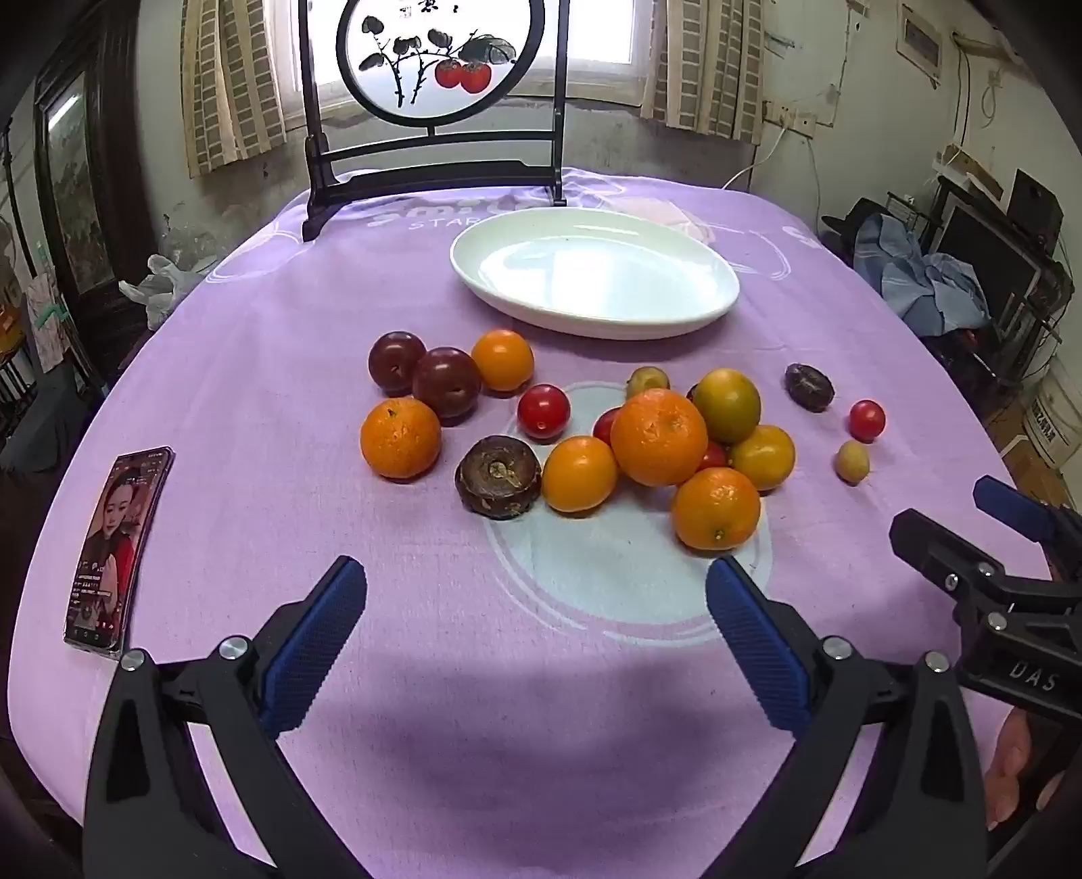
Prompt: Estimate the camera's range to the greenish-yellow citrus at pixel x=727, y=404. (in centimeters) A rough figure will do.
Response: 19

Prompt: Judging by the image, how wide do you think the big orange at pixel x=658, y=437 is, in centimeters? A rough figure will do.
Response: 4

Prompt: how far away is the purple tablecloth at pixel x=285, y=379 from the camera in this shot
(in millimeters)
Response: 264

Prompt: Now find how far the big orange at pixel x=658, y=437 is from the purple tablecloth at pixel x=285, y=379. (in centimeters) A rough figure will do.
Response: 26

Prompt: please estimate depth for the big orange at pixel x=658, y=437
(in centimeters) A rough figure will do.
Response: 17

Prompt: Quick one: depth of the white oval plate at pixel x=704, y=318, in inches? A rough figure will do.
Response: 10

